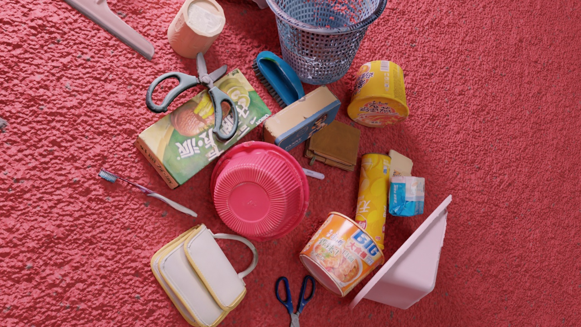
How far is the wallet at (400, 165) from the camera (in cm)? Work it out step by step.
Edge pixels: (391, 149), (391, 178)
Physical size parallel to the image plane ≈ 7.1 cm
Apparent size = 178 - 149 = 29 px
Focal length ≈ 420 px
Distance from the camera = focal length × physical size / apparent size = 420 × 7.1 / 29 = 102.8 cm
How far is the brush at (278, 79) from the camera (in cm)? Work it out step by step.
Edge pixels: (259, 53), (296, 100)
Physical size parallel to the image plane ≈ 12.7 cm
Apparent size = √((296 - 259)² + (100 - 53)²) = 60 px
Distance from the camera = focal length × physical size / apparent size = 420 × 12.7 / 60 = 88.9 cm
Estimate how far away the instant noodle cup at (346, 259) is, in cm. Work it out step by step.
Edge pixels: (329, 212), (381, 264)
Physical size parallel to the image plane ≈ 14.9 cm
Apparent size = √((381 - 329)² + (264 - 212)²) = 74 px
Distance from the camera = focal length × physical size / apparent size = 420 × 14.9 / 74 = 84.6 cm
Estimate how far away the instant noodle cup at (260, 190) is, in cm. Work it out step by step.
Edge pixels: (259, 141), (259, 241)
Physical size parallel to the image plane ≈ 18.0 cm
Apparent size = 241 - 141 = 100 px
Distance from the camera = focal length × physical size / apparent size = 420 × 18.0 / 100 = 75.6 cm
